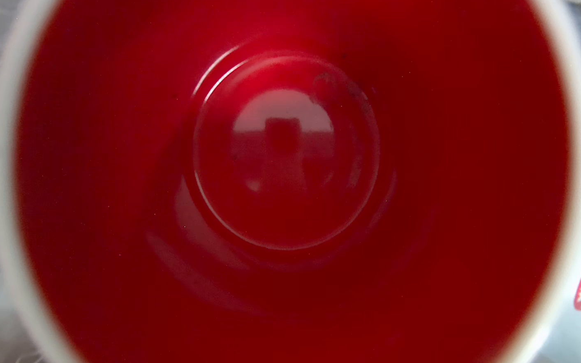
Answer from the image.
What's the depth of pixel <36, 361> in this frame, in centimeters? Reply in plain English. The z-distance from the camera to pixel <36, 361> is 22.4 cm.
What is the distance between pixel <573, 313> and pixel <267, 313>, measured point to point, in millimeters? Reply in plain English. The vector from pixel <573, 313> to pixel <267, 313> has a length of 304 mm.
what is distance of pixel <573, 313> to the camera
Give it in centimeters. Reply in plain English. From the viewpoint of this photo, pixel <573, 313> is 24.5 cm away.
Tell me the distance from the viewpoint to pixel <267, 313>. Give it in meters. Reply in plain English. Looking through the camera, pixel <267, 313> is about 0.082 m away.
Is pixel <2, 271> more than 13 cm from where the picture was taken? Yes
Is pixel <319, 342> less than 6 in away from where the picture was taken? Yes
